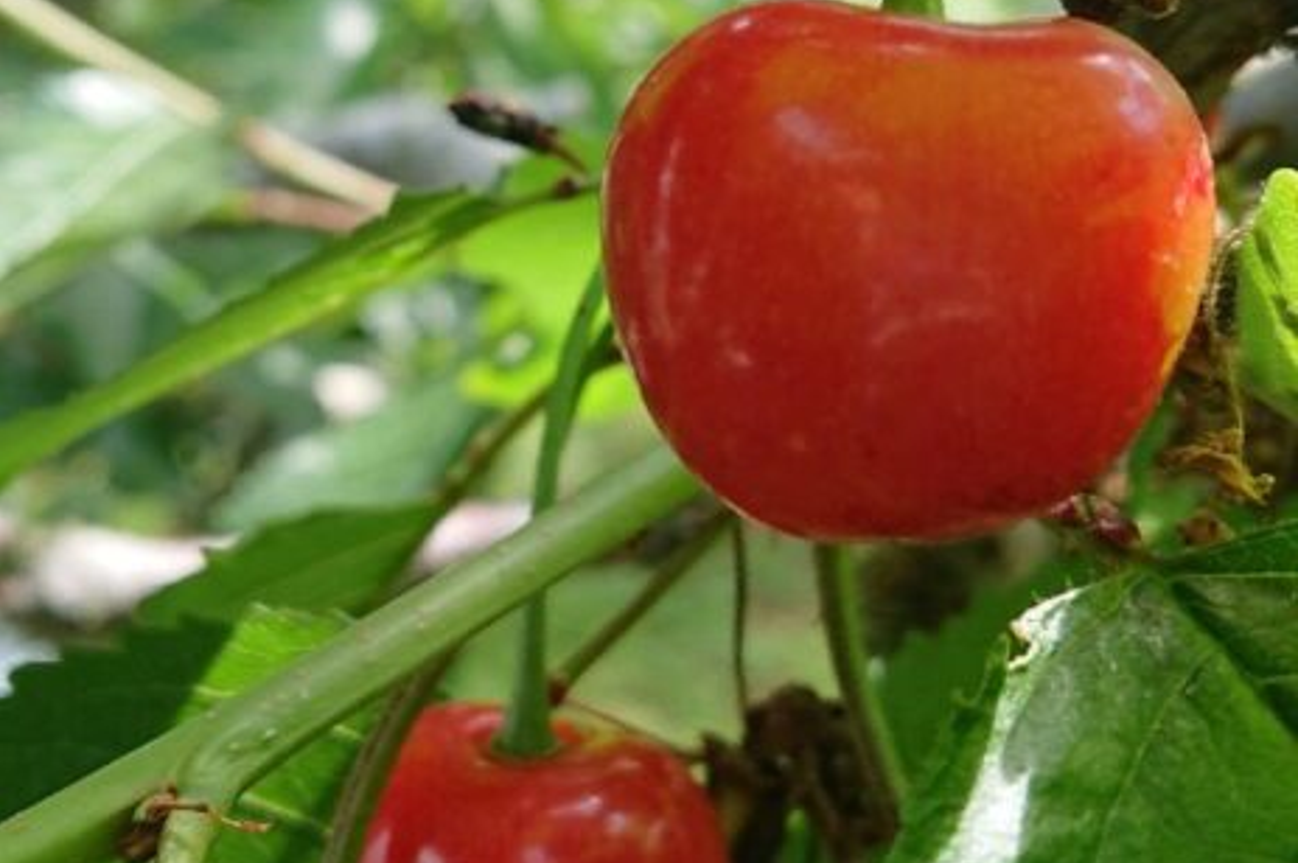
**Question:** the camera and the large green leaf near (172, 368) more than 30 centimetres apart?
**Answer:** no

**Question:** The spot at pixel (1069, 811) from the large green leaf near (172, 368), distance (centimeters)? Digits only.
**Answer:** 6.7

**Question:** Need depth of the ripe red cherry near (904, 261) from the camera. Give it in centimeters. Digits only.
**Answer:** 13.1

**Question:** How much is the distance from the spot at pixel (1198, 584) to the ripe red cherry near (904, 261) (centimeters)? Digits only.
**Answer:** 2.2

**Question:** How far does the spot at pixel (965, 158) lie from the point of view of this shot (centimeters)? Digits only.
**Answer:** 13.2

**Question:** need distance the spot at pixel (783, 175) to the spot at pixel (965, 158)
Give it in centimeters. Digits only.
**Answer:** 0.7

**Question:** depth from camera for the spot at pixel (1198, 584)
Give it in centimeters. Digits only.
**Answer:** 14.1

